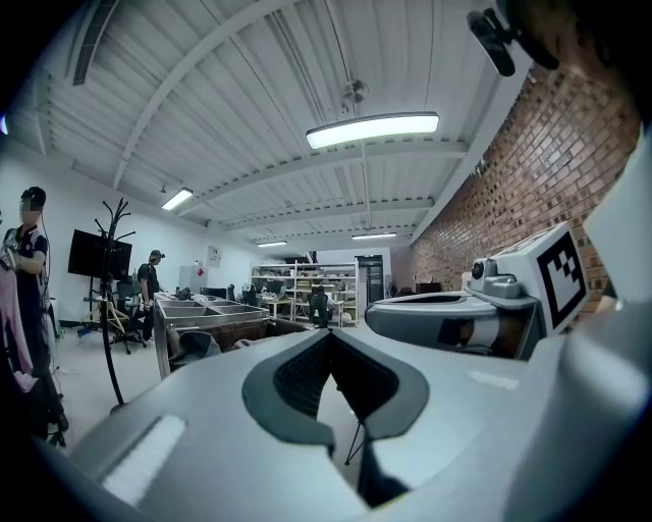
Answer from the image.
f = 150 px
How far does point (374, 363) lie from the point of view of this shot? About 6.5 centimetres
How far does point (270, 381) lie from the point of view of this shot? About 4.9 centimetres
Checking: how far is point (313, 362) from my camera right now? About 8.2 centimetres
